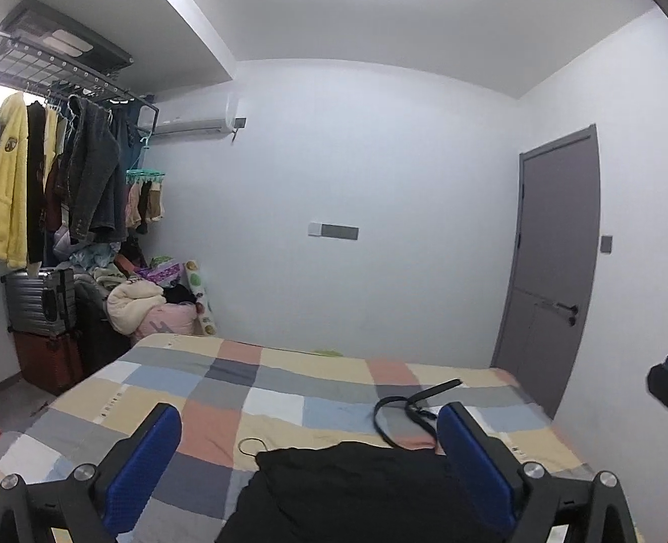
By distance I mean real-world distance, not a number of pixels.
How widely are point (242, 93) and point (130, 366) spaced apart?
84.08 inches

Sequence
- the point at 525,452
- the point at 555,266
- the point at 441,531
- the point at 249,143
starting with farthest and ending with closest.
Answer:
the point at 249,143
the point at 555,266
the point at 525,452
the point at 441,531

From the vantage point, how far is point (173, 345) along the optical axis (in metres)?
1.241

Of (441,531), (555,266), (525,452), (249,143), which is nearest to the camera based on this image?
(441,531)

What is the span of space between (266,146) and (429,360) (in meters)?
2.088

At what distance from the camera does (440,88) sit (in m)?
2.085

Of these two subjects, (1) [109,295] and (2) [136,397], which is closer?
(2) [136,397]

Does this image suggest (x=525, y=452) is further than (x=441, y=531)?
Yes

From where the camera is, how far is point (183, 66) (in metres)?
1.735

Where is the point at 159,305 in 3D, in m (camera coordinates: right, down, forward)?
(-1.214, 0.205, 1.918)

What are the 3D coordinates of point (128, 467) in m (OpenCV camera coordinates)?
(-0.057, 0.053, 0.059)

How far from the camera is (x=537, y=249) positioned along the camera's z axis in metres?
1.896

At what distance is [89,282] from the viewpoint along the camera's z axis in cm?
166.4

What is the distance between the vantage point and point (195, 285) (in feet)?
7.237

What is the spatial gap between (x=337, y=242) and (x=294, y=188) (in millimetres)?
500

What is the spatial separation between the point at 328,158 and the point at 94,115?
5.254ft

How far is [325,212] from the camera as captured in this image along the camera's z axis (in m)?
2.229

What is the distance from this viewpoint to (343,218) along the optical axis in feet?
7.321

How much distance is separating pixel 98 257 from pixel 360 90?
230.5cm

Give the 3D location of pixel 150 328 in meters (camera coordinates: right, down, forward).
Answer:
(-1.253, 0.356, 1.834)

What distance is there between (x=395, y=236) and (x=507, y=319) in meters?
1.131

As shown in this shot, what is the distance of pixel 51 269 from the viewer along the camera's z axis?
1.379 meters

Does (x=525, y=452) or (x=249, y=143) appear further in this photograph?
(x=249, y=143)
